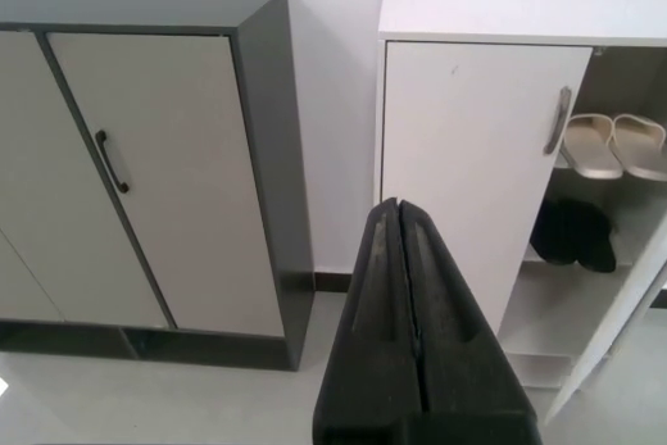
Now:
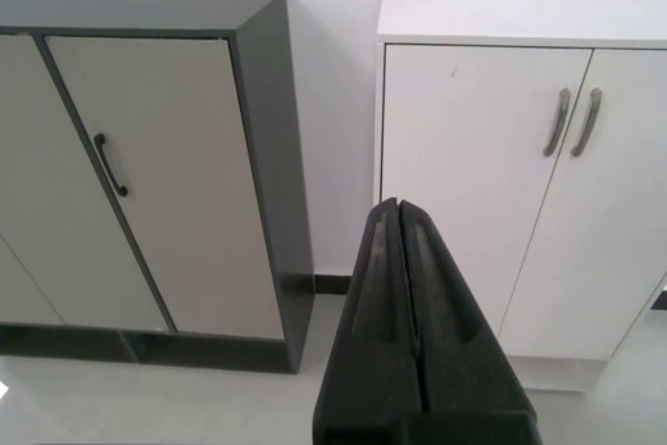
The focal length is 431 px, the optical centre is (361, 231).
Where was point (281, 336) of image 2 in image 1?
[281, 334]
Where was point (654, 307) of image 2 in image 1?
[653, 305]
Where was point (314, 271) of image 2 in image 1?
[314, 268]
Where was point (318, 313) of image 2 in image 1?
[318, 311]
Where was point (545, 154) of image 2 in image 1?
[545, 153]
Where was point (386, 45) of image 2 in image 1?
[388, 42]
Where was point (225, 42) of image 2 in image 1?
[226, 39]
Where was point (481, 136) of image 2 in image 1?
[481, 134]
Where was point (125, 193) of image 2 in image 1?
[125, 189]
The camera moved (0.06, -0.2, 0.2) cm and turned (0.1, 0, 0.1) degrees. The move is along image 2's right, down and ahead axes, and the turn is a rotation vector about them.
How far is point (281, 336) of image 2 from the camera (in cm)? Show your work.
In image 1: (281, 334)
Lens distortion: small
Without the rotation = (281, 334) rotated by (-0.1, 0, -0.1) degrees = (281, 335)
Shift in y = 335 - 336 = -1 px, too small to triangulate
Depth ~ 86.9 cm
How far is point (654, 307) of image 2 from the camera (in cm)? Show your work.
In image 1: (653, 305)
Lens distortion: small
Without the rotation = (653, 305) rotated by (-0.1, 0, -0.1) degrees = (653, 305)
Shift in y = 305 - 307 = -2 px, too small to triangulate
Depth ~ 110.4 cm
